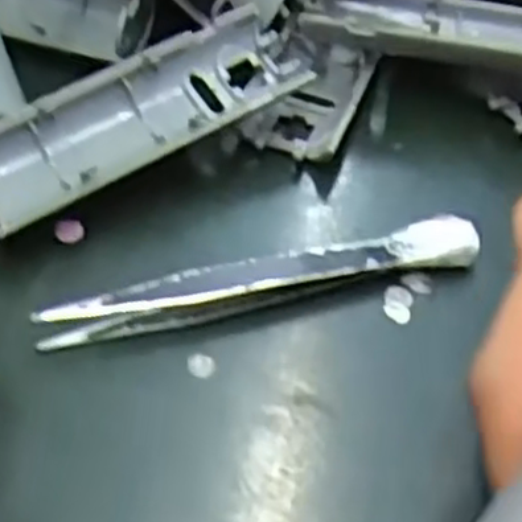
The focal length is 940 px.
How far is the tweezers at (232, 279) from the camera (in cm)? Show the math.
Edge pixels: (34, 324), (477, 231)
Actual span across the line of sight ≈ 12.4 cm
Apparent span = sqrt((477 - 34)^2 + (324 - 231)^2) = 453 px
Depth = focal length * actual span / apparent span = 940 * 12.4 / 453 = 25.7 cm
